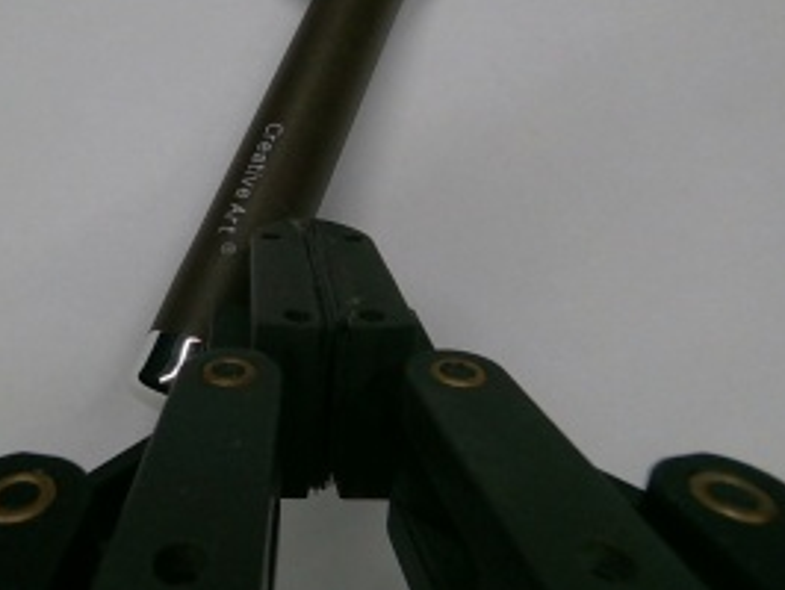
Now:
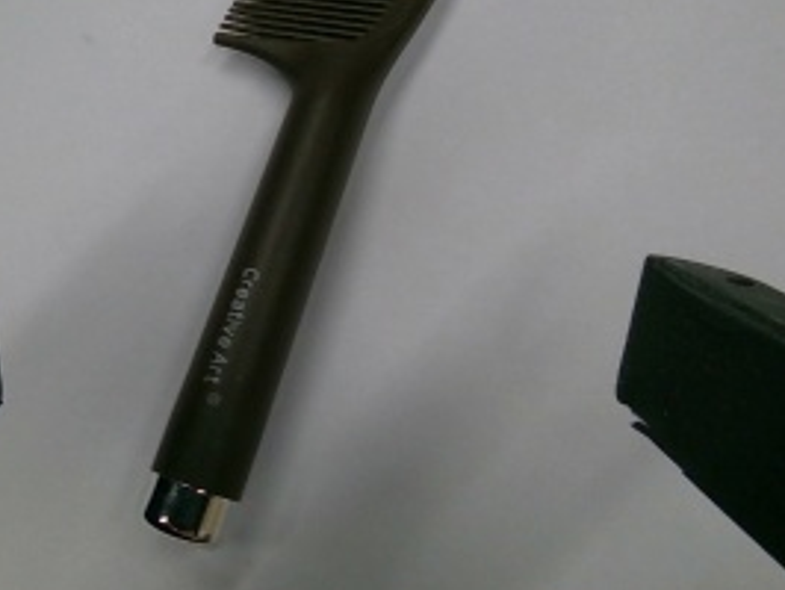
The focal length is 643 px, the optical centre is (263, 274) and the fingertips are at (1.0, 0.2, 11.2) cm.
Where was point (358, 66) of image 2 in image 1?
out of view
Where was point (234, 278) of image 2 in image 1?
[255, 136]
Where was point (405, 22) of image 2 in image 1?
out of view
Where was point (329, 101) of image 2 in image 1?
out of view
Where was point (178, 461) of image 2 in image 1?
[183, 314]
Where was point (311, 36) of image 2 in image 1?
out of view
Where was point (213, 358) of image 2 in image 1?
[230, 209]
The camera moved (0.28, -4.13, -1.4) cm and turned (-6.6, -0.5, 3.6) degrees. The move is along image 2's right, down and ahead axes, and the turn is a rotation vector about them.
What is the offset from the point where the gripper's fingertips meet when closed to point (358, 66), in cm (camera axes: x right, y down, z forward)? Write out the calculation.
Match in image 1: out of view, so can't triangulate
Depth ≈ 15.0 cm
Right of the camera = (x − centre x) × depth / focal length = (358 − 263) × 15.0 / 643 = 2.2 cm
Down from the camera = (y − centre y) × depth / focal length = (66 − 274) × 15.0 / 643 = -4.9 cm
From the fingertips = (right, down, depth) − fingertips = (2.2, -4.9, 15.0) − (1.0, 0.2, 11.2) = (1.2, -5.1, 3.8) cm
If I closed now, would that point be between the fingertips? no
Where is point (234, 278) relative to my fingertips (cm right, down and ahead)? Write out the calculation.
Match in image 1: (255, 136)
Lens distortion: small
With the camera's turn undone = (255, 136) rotated by (6.6, 0.5, -3.6) degrees = (249, 57)
Shift in y = 57 − 278 = -221 px
Pixels from centre = 57 − 274 = -217 px
Depth = (focal length × move down − pixels from centre × move ahead) / shift = (643 × (-4.13) − (-217) × (-1.4)) / (-221) = (-2655.59 − 303.8) / (-221) = -2959.39 / (-221) = 13.4 cm
Right of the camera = (x − centre x) × depth / focal length = (234 − 263) × 13.4 / 643 = -0.6 cm
Down from the camera = (y − centre y) × depth / focal length = (278 − 274) × 13.4 / 643 = 0.1 cm
From the fingertips = (right, down, depth) − fingertips = (-0.6, 0.1, 13.4) − (1.0, 0.2, 11.2) = (-1.6, -0.1, 2.2) cm
If I closed now, would that point be between the fingertips? no
